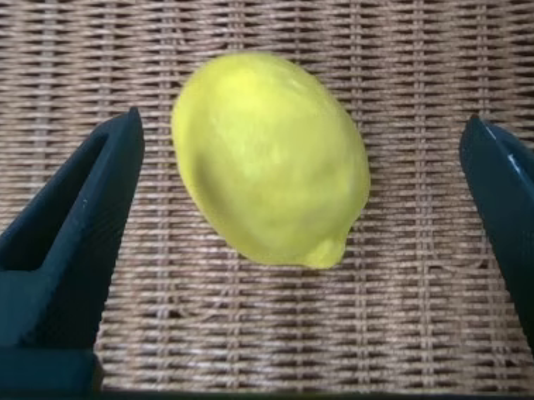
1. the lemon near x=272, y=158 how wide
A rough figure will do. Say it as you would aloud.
three inches
